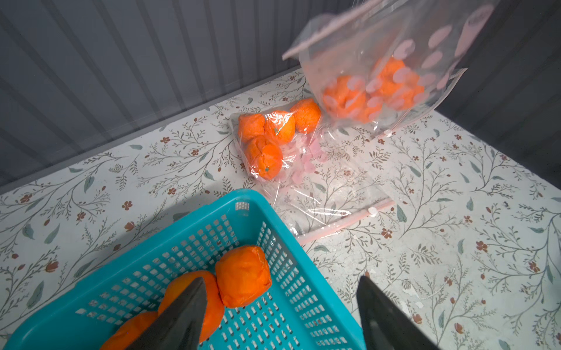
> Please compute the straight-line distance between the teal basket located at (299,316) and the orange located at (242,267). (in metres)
0.102
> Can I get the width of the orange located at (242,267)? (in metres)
0.063
